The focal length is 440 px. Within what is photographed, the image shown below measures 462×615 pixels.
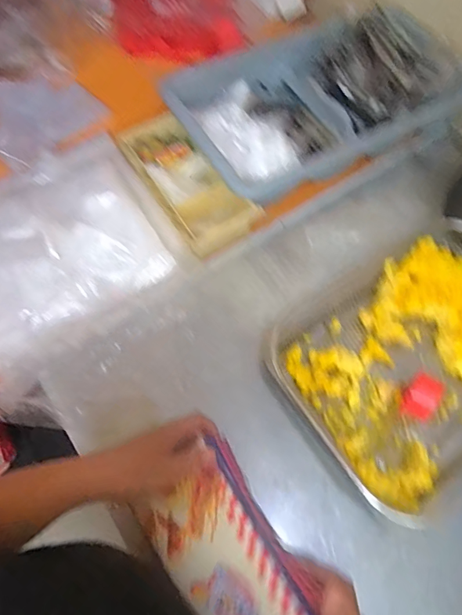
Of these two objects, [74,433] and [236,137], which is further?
[236,137]

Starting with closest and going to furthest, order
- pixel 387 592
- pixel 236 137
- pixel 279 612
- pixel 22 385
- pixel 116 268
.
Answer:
1. pixel 279 612
2. pixel 387 592
3. pixel 22 385
4. pixel 116 268
5. pixel 236 137

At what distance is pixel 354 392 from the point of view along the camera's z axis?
0.555 m

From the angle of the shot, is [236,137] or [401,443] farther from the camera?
[236,137]

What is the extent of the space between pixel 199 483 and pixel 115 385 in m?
0.190

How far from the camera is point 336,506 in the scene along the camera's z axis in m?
0.517

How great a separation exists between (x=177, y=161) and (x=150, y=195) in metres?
0.076

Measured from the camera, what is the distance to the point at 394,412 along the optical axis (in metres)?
0.552

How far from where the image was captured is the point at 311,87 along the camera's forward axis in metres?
0.810

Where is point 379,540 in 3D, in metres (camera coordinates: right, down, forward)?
(0.167, 0.262, 0.504)

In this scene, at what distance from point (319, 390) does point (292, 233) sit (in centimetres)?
24.7

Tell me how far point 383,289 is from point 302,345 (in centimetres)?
14.6

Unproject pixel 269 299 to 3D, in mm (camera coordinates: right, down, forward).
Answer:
(54, -12, 620)

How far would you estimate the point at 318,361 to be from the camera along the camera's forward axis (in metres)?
0.562

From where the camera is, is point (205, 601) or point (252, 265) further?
point (252, 265)

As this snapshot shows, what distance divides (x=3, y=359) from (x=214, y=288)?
28.6 cm

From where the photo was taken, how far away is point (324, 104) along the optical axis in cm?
80.3

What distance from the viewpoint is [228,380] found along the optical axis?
56.6 cm

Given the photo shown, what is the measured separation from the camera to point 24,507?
1.299ft

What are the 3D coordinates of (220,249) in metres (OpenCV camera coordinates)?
(-0.016, -0.085, 0.637)

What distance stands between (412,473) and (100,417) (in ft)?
1.214

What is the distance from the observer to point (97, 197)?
634 mm

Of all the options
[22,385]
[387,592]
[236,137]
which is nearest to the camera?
[387,592]
